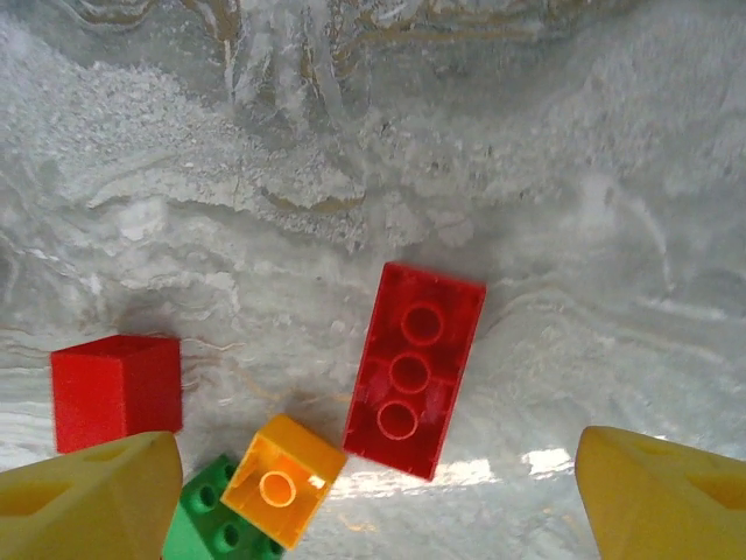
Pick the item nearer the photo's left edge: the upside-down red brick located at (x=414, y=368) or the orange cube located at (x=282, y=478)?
The orange cube.

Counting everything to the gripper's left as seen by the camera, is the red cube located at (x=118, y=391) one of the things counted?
Yes.

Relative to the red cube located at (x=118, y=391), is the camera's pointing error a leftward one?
No.

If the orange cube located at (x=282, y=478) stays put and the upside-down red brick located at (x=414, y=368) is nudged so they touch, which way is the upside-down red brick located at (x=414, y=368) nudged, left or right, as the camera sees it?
Left.

